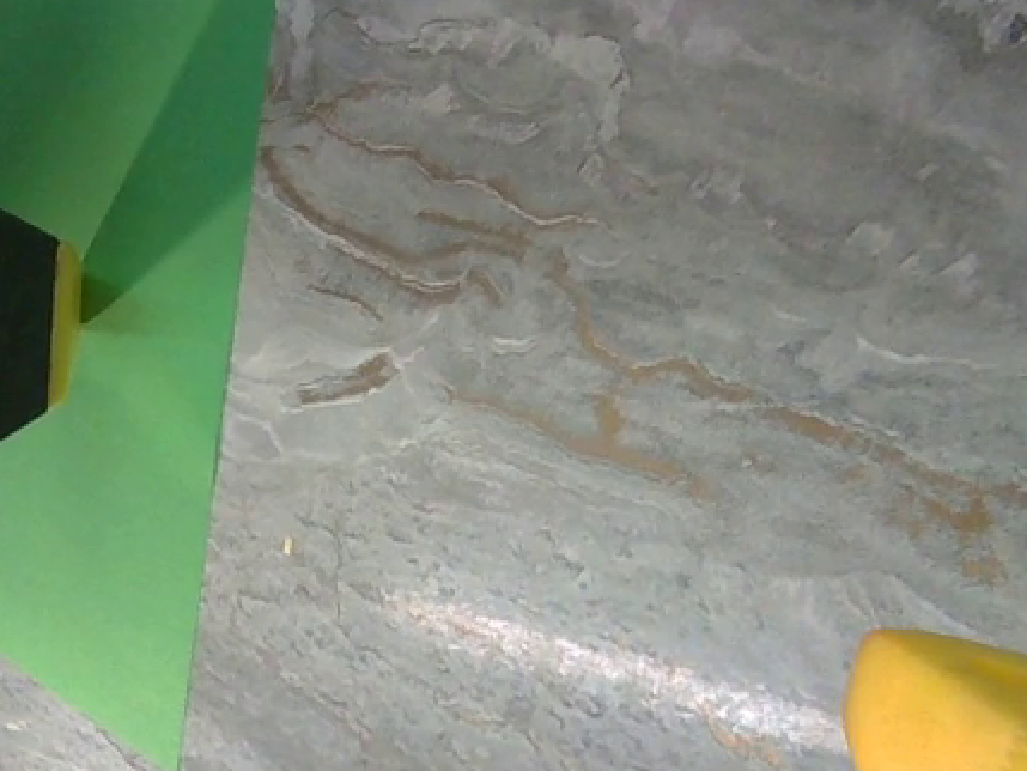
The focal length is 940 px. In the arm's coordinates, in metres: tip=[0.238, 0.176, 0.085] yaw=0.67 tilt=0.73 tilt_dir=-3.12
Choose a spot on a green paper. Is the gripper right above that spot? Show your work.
Green paper: at (53, 53)
Where the gripper would land: (641, 532)
Error right in the picture ≈ -0.139 m
Error up in the picture ≈ 0.099 m
Picture right, in the arm's axes = (cos(yaw), sin(yaw)) = (cos(0.67), sin(0.67)) = (0.784, 0.621)
Picture up, in the arm's axes = (-sin(yaw), cos(yaw)) = (-0.621, 0.784)
Move = error right × picture right + error up × picture up = -0.139 × (0.784, 0.621) + 0.099 × (-0.621, 0.784) = (-0.170, -0.009) m
Target = tip + move = (0.238, 0.176) + (-0.170, -0.009) = (0.068, 0.167) m
Distance to move = √((-0.170)² + (-0.009)²) = 0.170 m
Lined up (within 0.02 m)? 0.170 ≥ 0.02, so no
